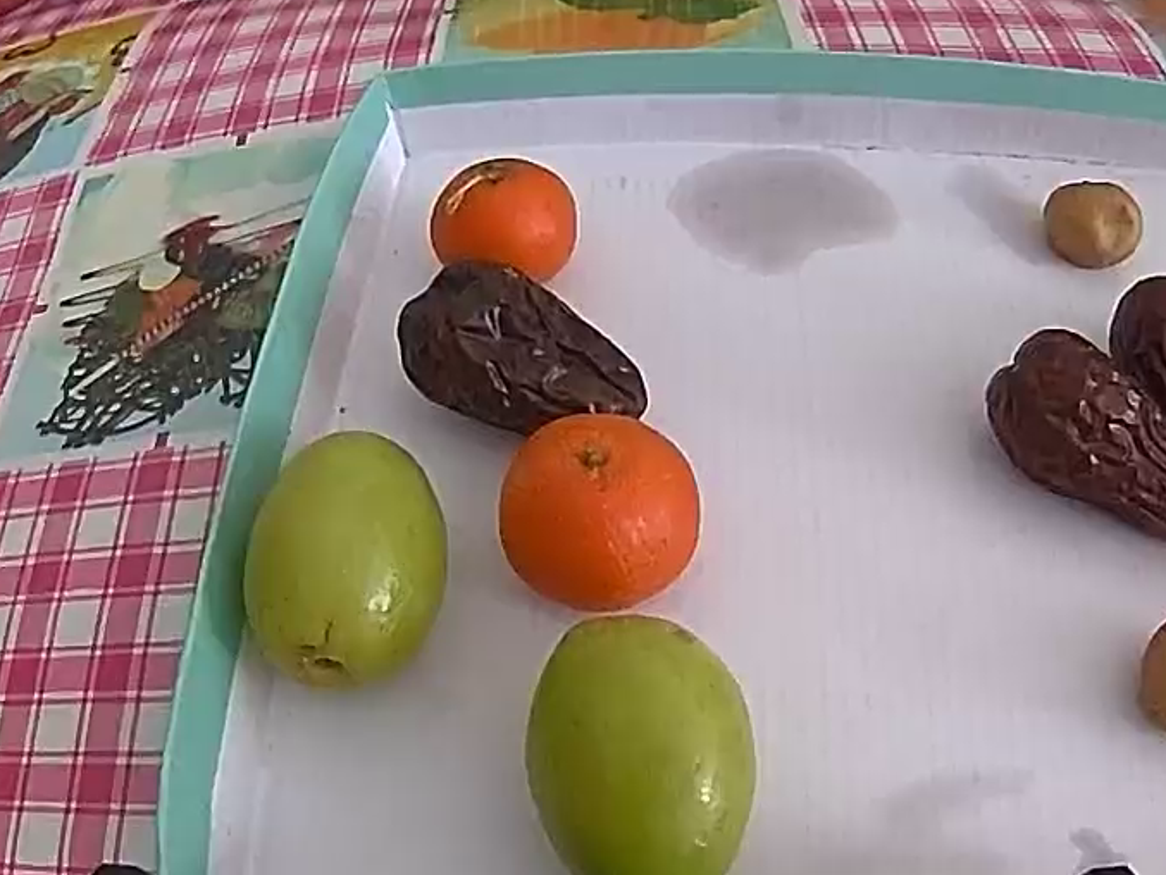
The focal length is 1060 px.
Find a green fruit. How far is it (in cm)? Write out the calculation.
Pixel: (634, 726)
Edge pixels: (527, 772), (753, 772)
Apparent span = 753 - 527 = 226 px
Real span ≈ 3.6 cm
Distance = focal length × real span / apparent span = 1060 × 3.6 / 226 = 16.9 cm
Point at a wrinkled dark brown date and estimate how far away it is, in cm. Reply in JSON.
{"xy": [1075, 422], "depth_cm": 19.3}
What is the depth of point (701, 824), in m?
0.16
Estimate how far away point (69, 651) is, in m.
0.22
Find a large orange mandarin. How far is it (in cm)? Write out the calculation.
Pixel: (596, 507)
Edge pixels: (498, 513), (698, 513)
Apparent span = 698 - 498 = 200 px
Real span ≈ 3.6 cm
Distance = focal length × real span / apparent span = 1060 × 3.6 / 200 = 19.1 cm
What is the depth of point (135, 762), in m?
0.20
